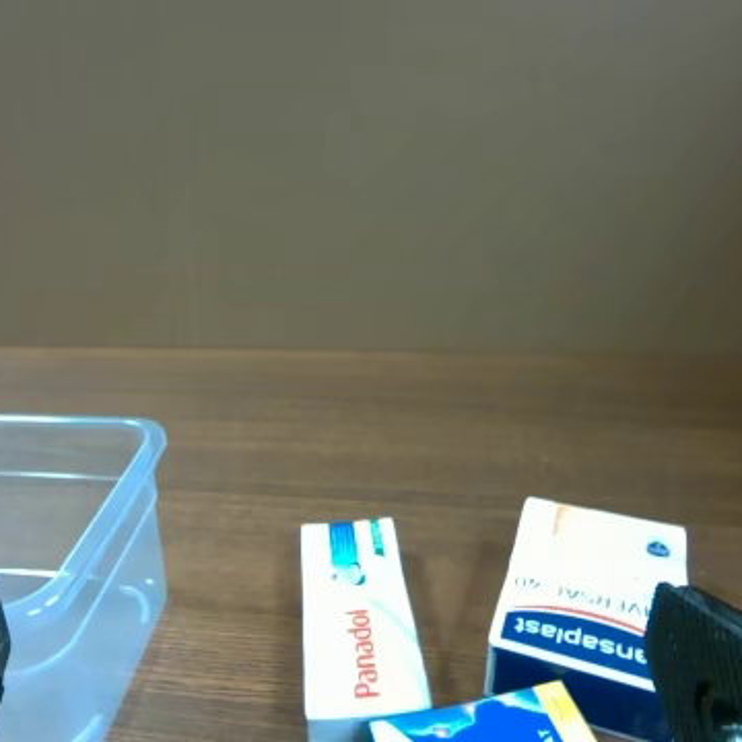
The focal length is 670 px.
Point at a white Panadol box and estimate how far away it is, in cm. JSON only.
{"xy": [361, 639], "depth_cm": 30.1}
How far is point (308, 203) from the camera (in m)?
0.583
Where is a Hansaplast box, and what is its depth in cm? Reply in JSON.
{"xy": [586, 606], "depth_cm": 30.0}
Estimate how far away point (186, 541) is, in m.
0.398
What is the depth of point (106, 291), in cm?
63.8
